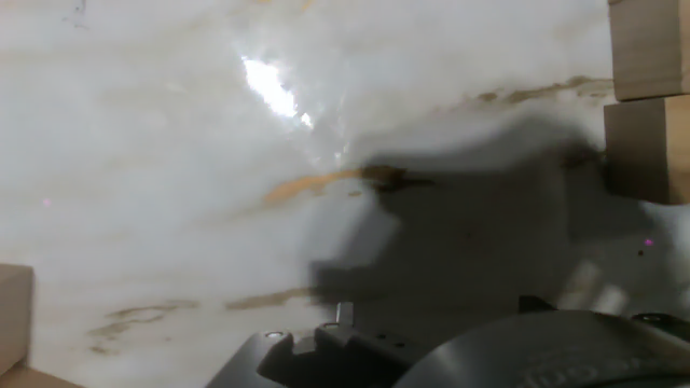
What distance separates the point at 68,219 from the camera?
around 30.1 cm
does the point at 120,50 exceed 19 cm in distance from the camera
yes
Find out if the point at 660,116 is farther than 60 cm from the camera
no
